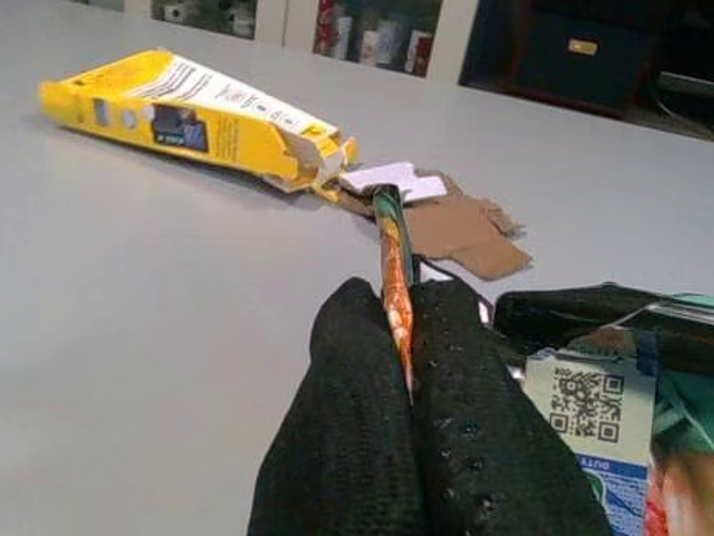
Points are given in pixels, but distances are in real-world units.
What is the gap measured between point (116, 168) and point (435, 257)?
0.21m

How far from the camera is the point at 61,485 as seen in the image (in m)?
0.19

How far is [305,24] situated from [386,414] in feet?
4.09

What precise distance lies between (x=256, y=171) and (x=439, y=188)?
0.12m

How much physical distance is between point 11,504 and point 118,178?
239 mm

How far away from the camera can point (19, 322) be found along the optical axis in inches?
9.85

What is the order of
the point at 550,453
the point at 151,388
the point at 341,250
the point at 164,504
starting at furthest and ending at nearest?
the point at 341,250 > the point at 151,388 > the point at 164,504 > the point at 550,453

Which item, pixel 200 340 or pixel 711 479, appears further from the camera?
pixel 200 340

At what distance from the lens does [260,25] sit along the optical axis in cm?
122.1

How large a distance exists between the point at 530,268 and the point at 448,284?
11.03 inches

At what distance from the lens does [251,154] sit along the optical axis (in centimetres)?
37.9

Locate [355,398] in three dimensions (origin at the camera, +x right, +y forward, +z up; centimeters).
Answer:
(0.0, 6.5, -1.4)

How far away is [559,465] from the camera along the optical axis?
6.4 centimetres

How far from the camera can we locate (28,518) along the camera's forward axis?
17.8cm

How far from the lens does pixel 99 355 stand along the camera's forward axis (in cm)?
24.3

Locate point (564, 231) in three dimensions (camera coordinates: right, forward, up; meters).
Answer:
(0.139, 0.424, 0.025)

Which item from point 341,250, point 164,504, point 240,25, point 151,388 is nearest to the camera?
point 164,504

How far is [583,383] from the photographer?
0.11 metres

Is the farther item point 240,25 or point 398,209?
point 240,25

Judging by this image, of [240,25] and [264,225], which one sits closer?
[264,225]

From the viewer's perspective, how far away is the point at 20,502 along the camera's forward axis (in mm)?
182

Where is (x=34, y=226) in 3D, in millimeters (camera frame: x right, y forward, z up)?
(-167, 315, 21)

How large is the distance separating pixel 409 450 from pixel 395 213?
4.8 centimetres
